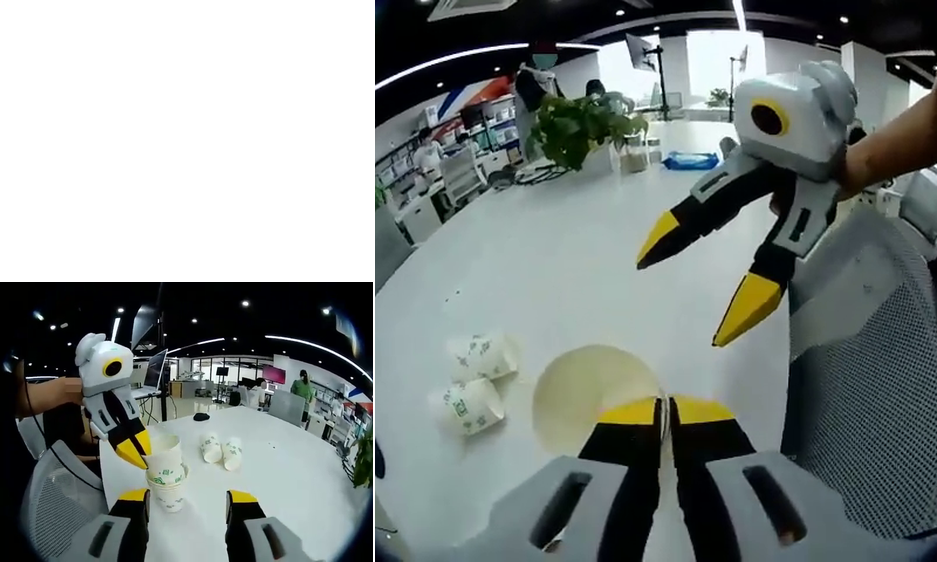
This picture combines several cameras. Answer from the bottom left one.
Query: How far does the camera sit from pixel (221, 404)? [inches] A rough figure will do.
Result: 172 in
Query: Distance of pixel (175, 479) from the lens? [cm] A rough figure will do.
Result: 17 cm
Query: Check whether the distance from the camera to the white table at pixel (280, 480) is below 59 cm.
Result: yes
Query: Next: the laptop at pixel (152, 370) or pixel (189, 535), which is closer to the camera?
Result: pixel (189, 535)
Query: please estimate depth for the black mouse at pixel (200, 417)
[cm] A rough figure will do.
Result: 68 cm
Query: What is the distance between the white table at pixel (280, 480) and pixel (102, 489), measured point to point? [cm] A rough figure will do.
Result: 51 cm
